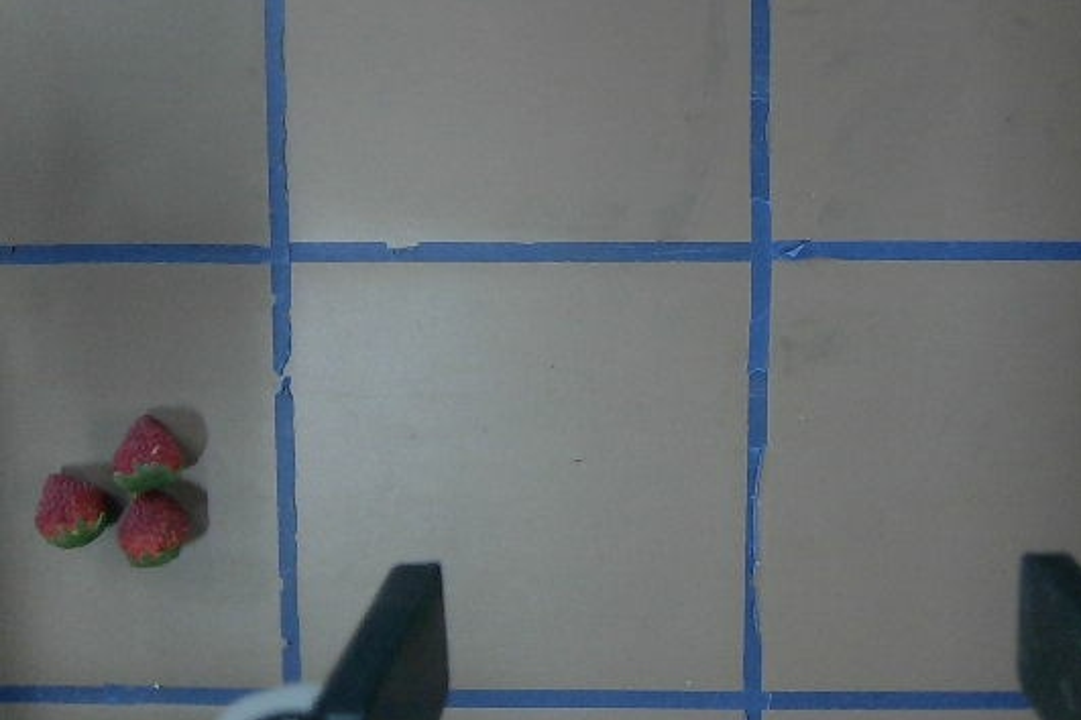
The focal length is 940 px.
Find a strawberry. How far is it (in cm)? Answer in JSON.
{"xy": [74, 507], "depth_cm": 47.2}
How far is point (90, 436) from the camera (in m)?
0.485
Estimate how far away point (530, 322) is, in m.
0.479
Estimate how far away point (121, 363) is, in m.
0.482
